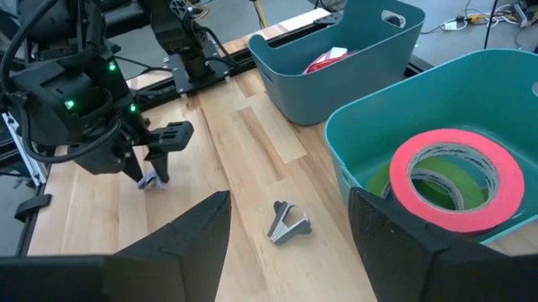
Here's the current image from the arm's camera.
Q: How far the fingers are from the pink tape roll at pixel <455, 171>? Tell me briefly.
A: Something like 28.8 cm.
